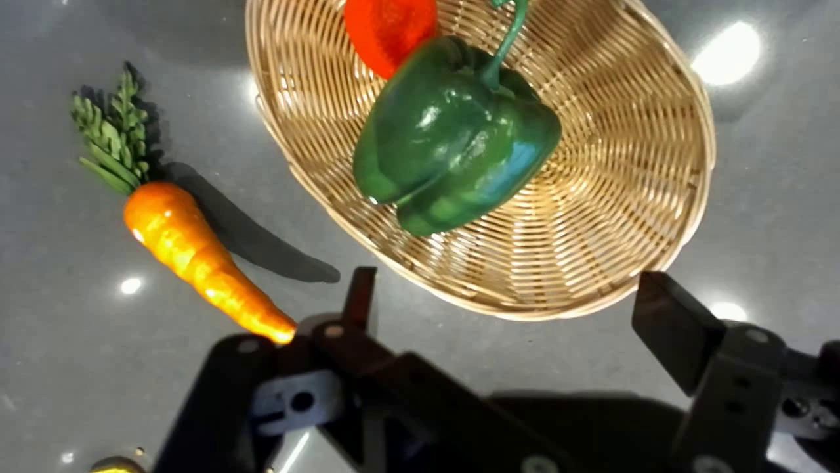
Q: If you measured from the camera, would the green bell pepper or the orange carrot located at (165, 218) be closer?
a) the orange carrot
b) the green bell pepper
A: b
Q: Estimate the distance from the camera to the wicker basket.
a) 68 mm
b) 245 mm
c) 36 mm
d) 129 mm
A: b
